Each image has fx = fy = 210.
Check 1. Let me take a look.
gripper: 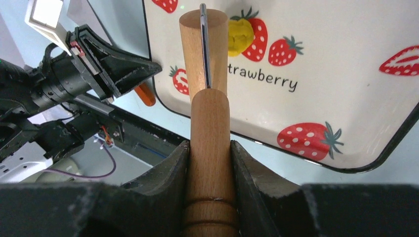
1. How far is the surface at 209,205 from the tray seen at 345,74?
Measured point to point, the surface at 209,205 and the tray seen at 345,74 are 22.6 centimeters apart.
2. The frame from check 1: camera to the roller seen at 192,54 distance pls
The camera is separated from the roller seen at 192,54 by 17.4 centimeters.
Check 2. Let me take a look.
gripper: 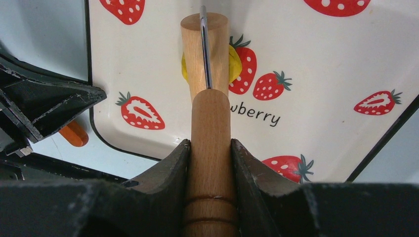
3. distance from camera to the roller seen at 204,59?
The roller seen at 204,59 appears at a camera distance of 16.1 centimeters.
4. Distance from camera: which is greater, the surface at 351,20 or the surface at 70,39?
Between the surface at 351,20 and the surface at 70,39, the greater distance from the camera belongs to the surface at 70,39.
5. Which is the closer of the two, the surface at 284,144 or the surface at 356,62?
Out of the surface at 284,144 and the surface at 356,62, closest to the camera is the surface at 356,62.
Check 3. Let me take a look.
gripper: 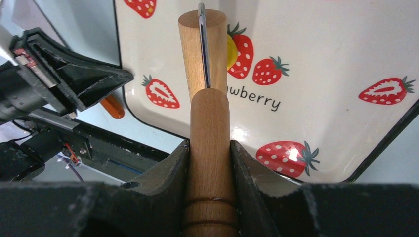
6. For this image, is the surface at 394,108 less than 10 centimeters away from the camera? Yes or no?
No
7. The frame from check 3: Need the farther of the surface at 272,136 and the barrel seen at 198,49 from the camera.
Ranking the surface at 272,136 and the barrel seen at 198,49 by depth, the farther comes out as the surface at 272,136.
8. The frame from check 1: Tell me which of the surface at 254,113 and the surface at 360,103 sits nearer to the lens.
Of the surface at 254,113 and the surface at 360,103, the shallower in depth is the surface at 360,103.
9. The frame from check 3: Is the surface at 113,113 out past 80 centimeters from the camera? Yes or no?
No
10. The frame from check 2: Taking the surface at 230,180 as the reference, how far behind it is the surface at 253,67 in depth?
The distance from the camera to the surface at 253,67 exceeds that to the surface at 230,180 by 10.9 centimeters.
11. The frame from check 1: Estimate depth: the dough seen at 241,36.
The estimated depth of the dough seen at 241,36 from the camera is 24.9 centimeters.
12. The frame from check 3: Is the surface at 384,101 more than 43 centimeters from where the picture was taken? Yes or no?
No
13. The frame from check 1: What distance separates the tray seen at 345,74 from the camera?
The distance between the camera and the tray seen at 345,74 comes out to 23.8 centimeters.
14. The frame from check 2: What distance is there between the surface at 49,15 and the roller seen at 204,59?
Straight-line distance, the surface at 49,15 to the roller seen at 204,59: 17.4 centimeters.
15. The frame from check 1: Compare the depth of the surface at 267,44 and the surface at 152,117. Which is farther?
Between the surface at 267,44 and the surface at 152,117, the one lying at greater depth is the surface at 152,117.
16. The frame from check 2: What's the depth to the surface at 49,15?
Looking through the camera, the surface at 49,15 is about 21.0 centimeters away.
